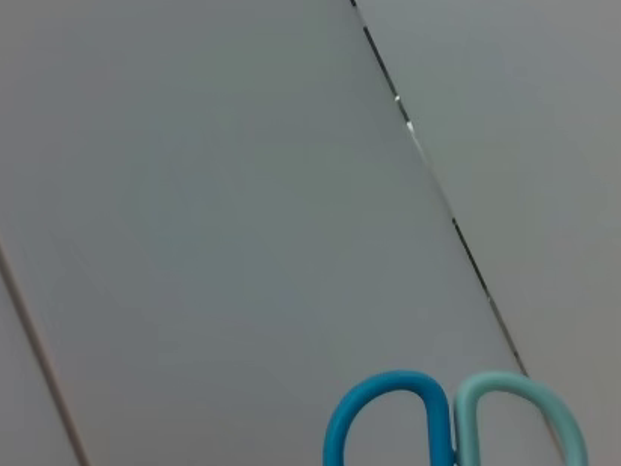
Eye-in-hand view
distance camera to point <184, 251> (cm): 52
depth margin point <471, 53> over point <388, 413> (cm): 10
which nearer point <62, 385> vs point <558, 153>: point <62, 385>
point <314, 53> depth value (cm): 68
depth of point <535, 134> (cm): 69
